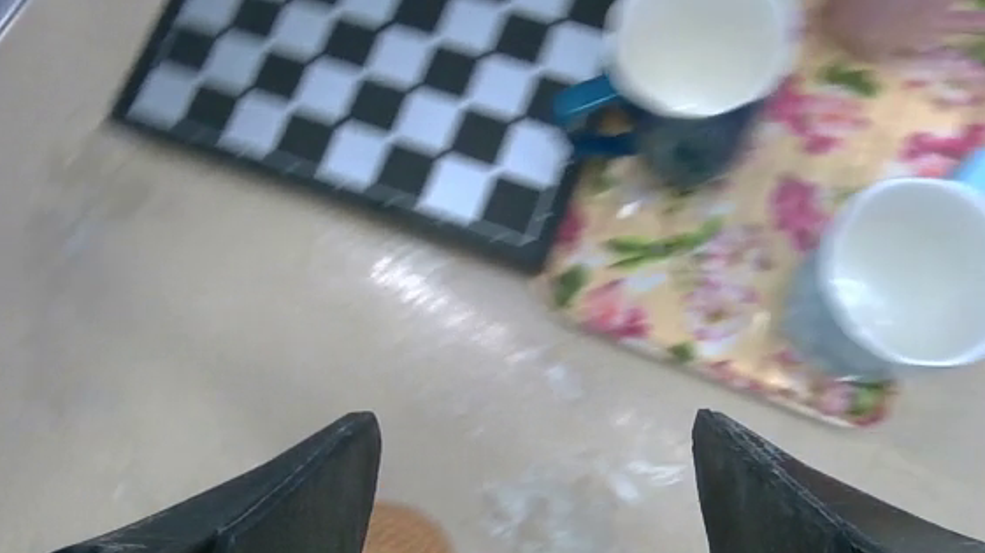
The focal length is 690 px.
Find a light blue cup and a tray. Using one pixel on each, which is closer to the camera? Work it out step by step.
Light blue cup: pixel (917, 285), depth ≈ 32.9 cm
Tray: pixel (703, 257), depth ≈ 41.1 cm
Compare the depths: 32.9 < 41.1
Closer to the camera: light blue cup
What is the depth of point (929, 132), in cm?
41.1
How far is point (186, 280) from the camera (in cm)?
44.9
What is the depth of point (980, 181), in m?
0.302
